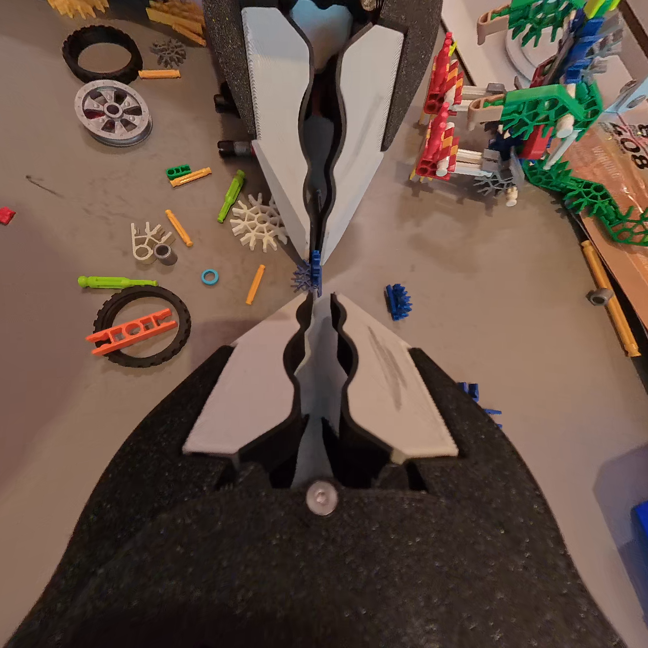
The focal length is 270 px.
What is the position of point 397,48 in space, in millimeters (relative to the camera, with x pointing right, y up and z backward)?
(30, 113, -112)

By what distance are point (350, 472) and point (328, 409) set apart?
0.034m

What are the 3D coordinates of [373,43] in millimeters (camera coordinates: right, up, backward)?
(20, 114, -110)

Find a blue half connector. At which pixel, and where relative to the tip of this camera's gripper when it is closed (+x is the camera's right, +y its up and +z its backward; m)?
[398,301], offset (0.044, -0.001, -0.012)

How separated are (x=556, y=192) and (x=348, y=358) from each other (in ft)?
0.772

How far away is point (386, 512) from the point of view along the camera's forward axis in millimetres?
49

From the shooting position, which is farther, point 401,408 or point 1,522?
point 1,522

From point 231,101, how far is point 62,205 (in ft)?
0.405

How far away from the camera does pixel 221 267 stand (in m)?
0.163

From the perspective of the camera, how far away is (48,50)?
7.06 inches

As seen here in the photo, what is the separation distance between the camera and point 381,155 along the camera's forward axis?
0.132m

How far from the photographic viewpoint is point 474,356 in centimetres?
17.2

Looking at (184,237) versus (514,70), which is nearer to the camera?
(184,237)

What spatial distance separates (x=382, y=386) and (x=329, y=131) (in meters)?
0.197

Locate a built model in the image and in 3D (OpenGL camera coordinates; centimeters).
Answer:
(525, 123), at (10.3, 10.3, -13.9)

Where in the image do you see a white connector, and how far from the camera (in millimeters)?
[259,222], 174 millimeters

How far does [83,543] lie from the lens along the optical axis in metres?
0.048

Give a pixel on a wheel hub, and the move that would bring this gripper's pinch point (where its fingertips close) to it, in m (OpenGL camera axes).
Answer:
[112, 112], offset (-0.132, 0.117, -0.017)

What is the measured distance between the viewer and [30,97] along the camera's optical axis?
17.0 cm

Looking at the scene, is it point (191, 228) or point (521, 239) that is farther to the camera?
point (521, 239)

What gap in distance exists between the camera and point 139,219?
0.162m
